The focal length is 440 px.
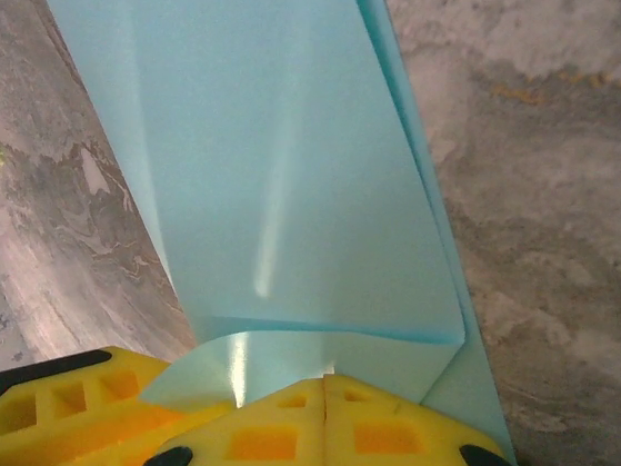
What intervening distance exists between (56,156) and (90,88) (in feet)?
0.220

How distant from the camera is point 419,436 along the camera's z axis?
0.068m

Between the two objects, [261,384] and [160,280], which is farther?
[160,280]

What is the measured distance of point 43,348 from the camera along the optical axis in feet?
1.511

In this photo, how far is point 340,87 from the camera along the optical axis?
0.214 ft

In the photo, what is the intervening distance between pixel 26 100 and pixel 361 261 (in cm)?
18.7

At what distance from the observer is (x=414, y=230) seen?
0.210 feet

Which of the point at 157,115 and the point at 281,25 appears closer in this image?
the point at 281,25

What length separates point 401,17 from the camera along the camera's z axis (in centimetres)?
5.4

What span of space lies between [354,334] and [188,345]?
8.5 cm

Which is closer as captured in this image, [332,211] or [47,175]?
[332,211]

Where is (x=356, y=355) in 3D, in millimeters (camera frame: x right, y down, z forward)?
(9, 24, 84)

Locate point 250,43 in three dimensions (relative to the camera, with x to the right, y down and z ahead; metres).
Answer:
(-0.011, -0.033, 0.077)

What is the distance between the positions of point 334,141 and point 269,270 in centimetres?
3.8

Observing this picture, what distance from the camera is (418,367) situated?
0.072 meters

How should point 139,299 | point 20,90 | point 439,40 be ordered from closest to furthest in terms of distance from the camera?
1. point 439,40
2. point 139,299
3. point 20,90

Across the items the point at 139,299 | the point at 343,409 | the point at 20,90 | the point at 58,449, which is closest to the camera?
the point at 343,409

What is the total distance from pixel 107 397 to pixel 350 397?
7.7 cm

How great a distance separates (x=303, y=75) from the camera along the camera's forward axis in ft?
0.229

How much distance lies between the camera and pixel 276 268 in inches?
3.71

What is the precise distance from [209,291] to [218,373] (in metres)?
0.025

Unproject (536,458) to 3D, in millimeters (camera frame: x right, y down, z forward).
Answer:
(33, 33, 62)

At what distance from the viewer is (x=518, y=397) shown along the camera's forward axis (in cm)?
6.1
